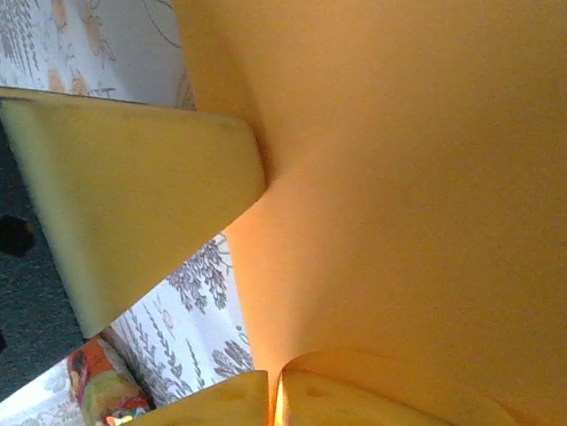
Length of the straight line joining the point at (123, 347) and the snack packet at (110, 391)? Around 3.6 centimetres.
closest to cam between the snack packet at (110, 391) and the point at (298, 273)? The point at (298, 273).
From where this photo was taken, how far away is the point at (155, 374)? Around 21.1 centimetres.
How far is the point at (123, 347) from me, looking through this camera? Around 25.6 centimetres.
